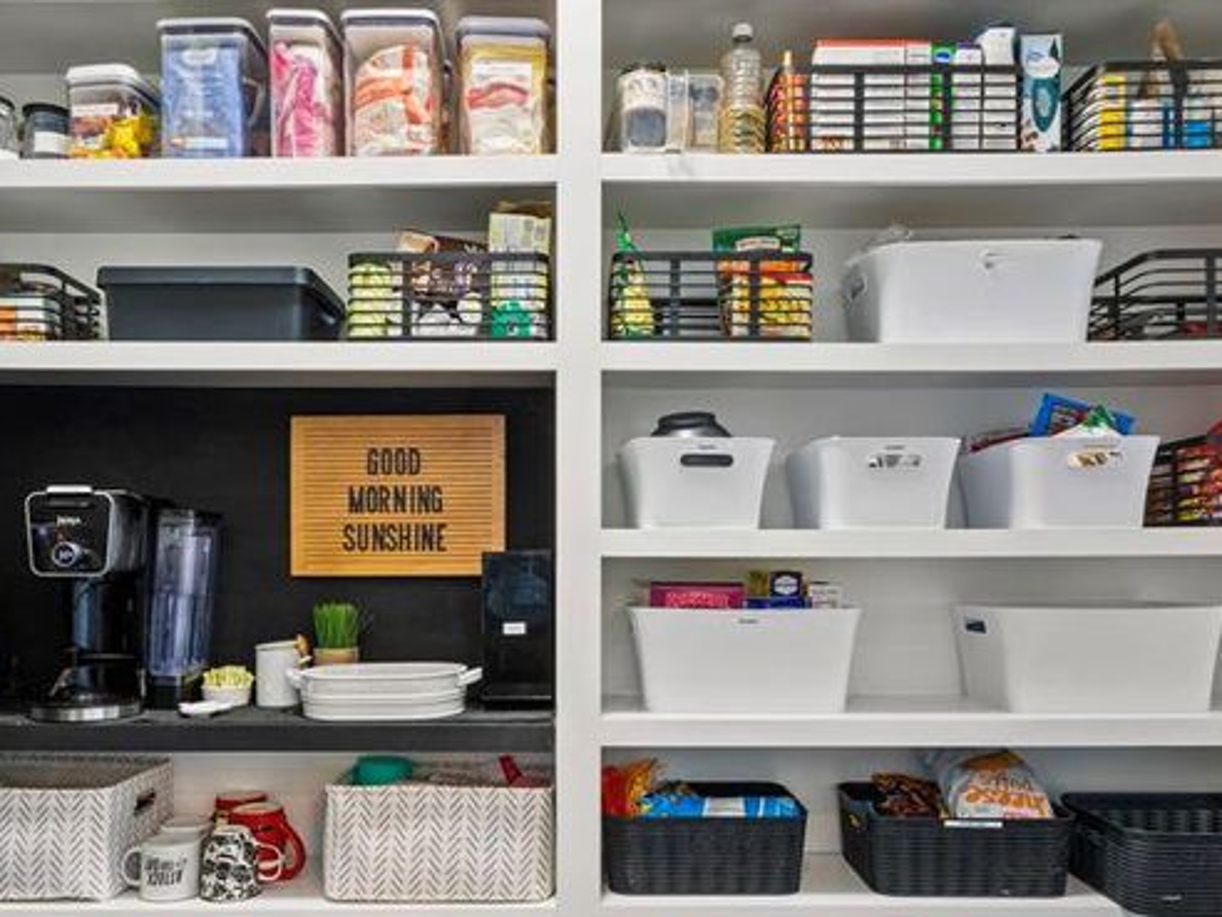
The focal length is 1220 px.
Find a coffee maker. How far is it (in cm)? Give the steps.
Location: (93, 595)
Opposite edges: (85, 485), (98, 721)
Size in pixels = sqrt((98 - 85)^2 + (721 - 485)^2) = 236 px
Physical size ≈ 36.5 cm
Depth = focal length * physical size / size in pixels = 1220 * 36.5 / 236 = 188.7 cm
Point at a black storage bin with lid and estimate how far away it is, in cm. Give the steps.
Location: (219, 304)
Opposite edges: (105, 301), (343, 306)
Size in pixels = sqrt((343 - 105)^2 + (306 - 301)^2) = 238 px
Physical size ≈ 36.6 cm
Depth = focal length * physical size / size in pixels = 1220 * 36.6 / 238 = 187.6 cm
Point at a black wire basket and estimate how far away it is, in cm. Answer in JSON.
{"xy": [1208, 105], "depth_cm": 182.7}
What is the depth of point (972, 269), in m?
1.837
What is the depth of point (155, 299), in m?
1.876
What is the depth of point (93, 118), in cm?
188.6
